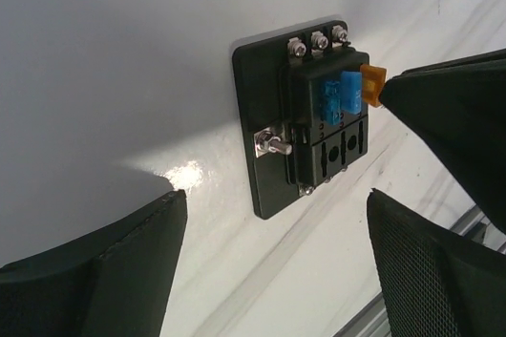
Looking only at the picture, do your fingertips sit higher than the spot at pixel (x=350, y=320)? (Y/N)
Y.

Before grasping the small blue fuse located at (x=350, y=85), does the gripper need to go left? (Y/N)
N

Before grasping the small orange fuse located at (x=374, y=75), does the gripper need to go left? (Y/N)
N

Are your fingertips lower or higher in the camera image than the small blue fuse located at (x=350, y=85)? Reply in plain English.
The fingertips are lower in the camera image.

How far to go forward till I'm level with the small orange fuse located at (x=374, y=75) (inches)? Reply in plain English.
The along-axis distance from the fingertips to the small orange fuse located at (x=374, y=75) works out to 2.2 in.

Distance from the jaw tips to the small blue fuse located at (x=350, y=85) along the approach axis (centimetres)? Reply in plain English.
The approach depth from the fingertips to the small blue fuse located at (x=350, y=85) is about 4.6 cm.

